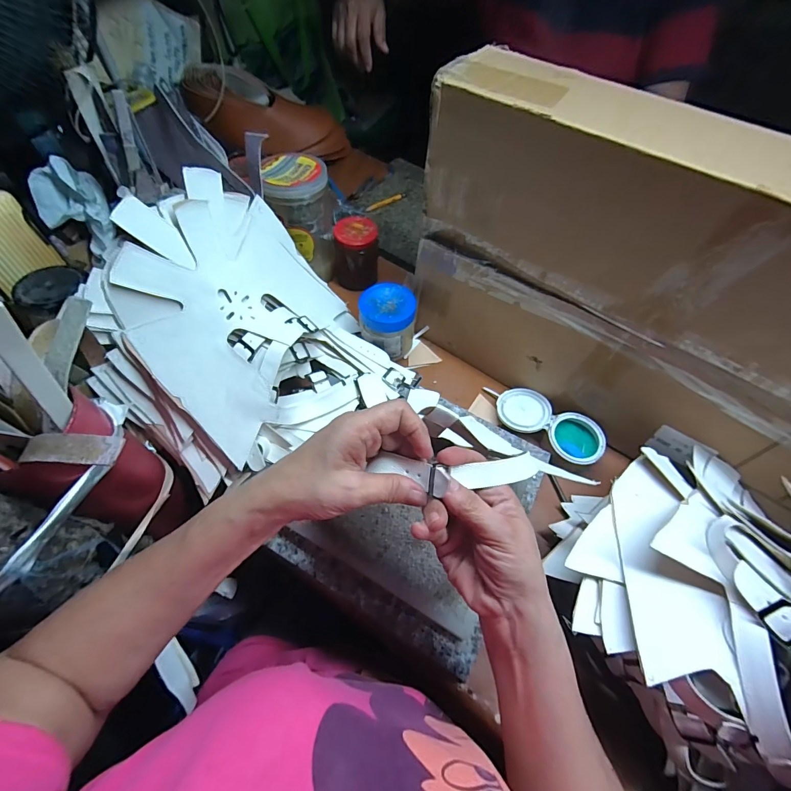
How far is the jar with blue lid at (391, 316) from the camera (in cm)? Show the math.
Opposite edges: (393, 283), (393, 360)
Physical size across the view: about 10.7 cm
Size in pixels = 360 - 283 = 77 px
Focal length: about 380 px
Distance from the camera = focal length * physical size / size in pixels = 380 * 10.7 / 77 = 52.8 cm
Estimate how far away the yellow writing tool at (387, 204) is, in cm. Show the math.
Opposite edges: (365, 211), (404, 195)
Physical size across the view: about 7.9 cm
Size in pixels = sqrt((404 - 365)^2 + (211 - 195)^2) = 42 px
Distance from the camera = focal length * physical size / size in pixels = 380 * 7.9 / 42 = 71.5 cm
